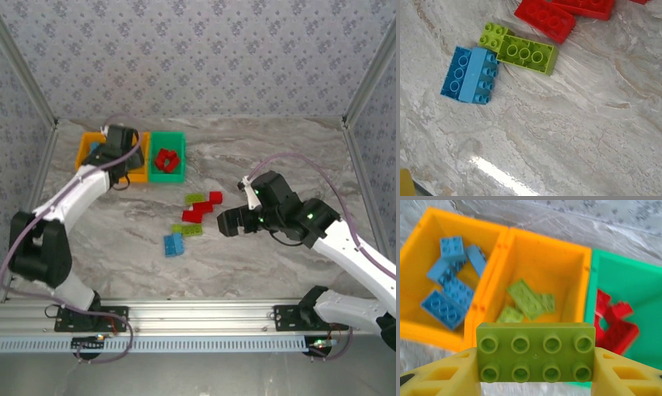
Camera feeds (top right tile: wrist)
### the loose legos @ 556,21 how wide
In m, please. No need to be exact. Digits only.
0.03

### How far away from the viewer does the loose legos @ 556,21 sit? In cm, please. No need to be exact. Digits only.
30

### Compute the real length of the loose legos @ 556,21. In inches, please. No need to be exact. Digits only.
3

